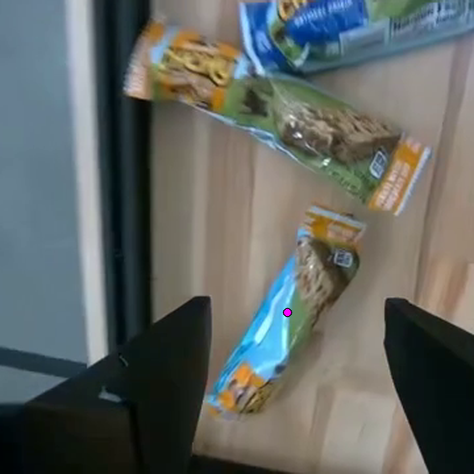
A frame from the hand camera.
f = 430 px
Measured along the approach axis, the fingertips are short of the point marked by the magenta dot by 79 millimeters.
